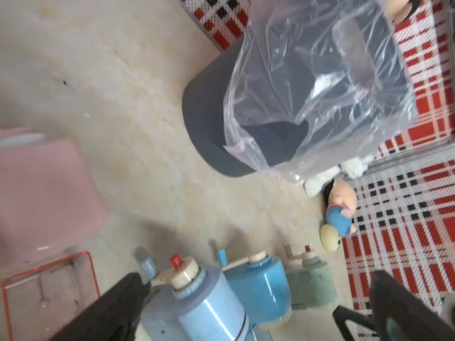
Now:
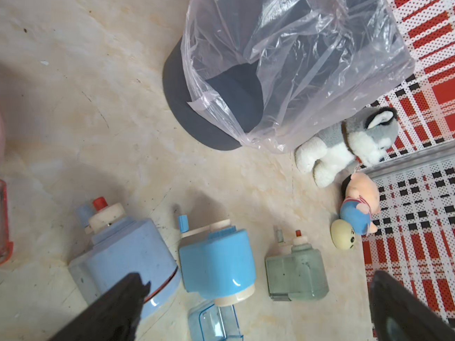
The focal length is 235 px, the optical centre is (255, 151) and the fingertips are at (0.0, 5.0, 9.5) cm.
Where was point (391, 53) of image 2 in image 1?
[411, 122]
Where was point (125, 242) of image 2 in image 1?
[212, 297]
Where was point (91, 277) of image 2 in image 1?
[180, 331]
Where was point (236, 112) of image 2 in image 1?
[267, 153]
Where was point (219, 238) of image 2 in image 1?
[260, 270]
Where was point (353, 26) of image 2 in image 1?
[385, 101]
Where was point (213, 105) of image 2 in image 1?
[247, 148]
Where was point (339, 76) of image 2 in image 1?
[369, 136]
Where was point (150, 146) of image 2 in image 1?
[183, 184]
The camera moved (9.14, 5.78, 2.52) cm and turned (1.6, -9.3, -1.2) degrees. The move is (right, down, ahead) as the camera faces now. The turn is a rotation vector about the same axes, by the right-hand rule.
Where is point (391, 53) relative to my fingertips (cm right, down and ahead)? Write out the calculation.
Match in image 1: (411, 122)
Lens distortion: small
Without the rotation = (411, 122) rotated by (-1.6, 9.3, 1.2) degrees = (473, 129)
Shift in x = 473 - 391 = 82 px
Pixels from centre = 473 - 255 = 218 px
Depth = (focal length * move right - pixels from centre * move ahead) / shift = (235 * 9.14 - 218 * 2.52) / 82 = (2147.9 - 549.36) / 82 = 1598.54 / 82 = 19.5 cm
Right of the camera ~ 11.3 cm
Down from the camera ~ -7.6 cm
Offset = (right, down, depth) - fingertips = (11.3, -7.6, 19.5) - (0.0, 5.0, 9.5) = (11.3, -12.6, 10.0) cm
Is that point where the fingertips would close? no
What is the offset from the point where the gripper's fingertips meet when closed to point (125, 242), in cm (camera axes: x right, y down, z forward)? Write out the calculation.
Match in image 1: (212, 297)
Lens distortion: small
Without the rotation = (212, 297) rotated by (-1.6, 9.3, 1.2) degrees = (247, 303)
Shift in x = 247 - 125 = 122 px
Pixels from centre = 247 - 255 = -8 px
Depth = (focal length * move right - pixels from centre * move ahead) / shift = (235 * 9.14 - (-8) * 2.52) / 122 = (2147.9 - (-20.16)) / 122 = 2168.06 / 122 = 17.8 cm
Right of the camera ~ -9.8 cm
Down from the camera ~ 6.5 cm
Offset = (right, down, depth) - fingertips = (-9.8, 6.5, 17.8) - (0.0, 5.0, 9.5) = (-9.8, 1.5, 8.3) cm
Is that point where the fingertips would close? no
